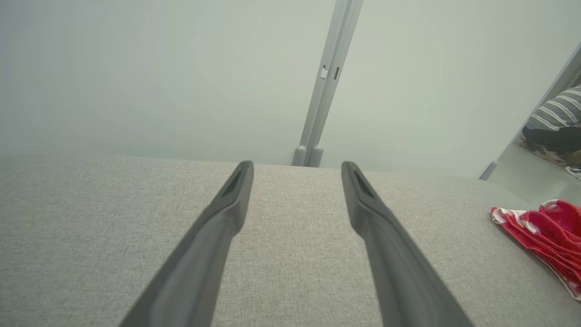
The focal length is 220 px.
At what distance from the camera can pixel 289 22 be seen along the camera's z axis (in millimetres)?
493

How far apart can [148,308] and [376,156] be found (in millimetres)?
818

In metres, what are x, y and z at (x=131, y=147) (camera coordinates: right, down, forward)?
(-0.415, -0.025, 0.560)

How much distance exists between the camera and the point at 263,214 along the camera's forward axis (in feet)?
0.871

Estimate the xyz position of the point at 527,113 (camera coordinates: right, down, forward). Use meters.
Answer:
(0.968, -0.180, 0.856)

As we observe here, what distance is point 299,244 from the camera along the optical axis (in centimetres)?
24.0

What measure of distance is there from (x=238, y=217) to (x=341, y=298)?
16.7cm

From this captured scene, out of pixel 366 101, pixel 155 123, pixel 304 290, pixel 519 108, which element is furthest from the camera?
pixel 519 108

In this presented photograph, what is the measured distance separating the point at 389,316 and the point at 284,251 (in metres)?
0.179

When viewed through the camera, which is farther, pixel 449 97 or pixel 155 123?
pixel 449 97

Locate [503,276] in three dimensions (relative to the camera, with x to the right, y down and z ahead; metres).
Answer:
(0.272, 0.153, 0.267)

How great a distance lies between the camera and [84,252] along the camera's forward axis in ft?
0.602

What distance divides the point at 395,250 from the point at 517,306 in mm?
310

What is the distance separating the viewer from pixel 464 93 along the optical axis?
729 millimetres

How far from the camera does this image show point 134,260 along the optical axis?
0.189 m

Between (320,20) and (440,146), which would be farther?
(440,146)

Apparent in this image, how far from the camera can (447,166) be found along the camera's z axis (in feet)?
3.013

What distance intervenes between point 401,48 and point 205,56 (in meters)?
0.512

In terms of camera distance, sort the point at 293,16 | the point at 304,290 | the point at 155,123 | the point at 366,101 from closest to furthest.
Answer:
the point at 304,290
the point at 293,16
the point at 155,123
the point at 366,101

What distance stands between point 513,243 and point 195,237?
46.4 cm

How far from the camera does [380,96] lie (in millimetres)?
664

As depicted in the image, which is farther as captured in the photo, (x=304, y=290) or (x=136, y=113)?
(x=136, y=113)

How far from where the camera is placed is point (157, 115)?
0.533 m
